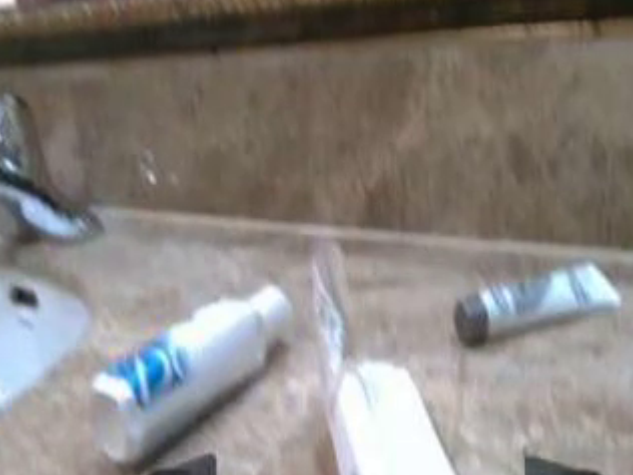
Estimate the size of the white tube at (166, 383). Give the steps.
True span ≈ 13.8 cm
Opposite edges: (97, 433), (286, 298)
Span in the image = √((286 − 97)² + (433 − 298)²) = 232 px
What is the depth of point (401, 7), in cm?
52.8
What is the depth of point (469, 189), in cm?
54.0
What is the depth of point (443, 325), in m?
0.441
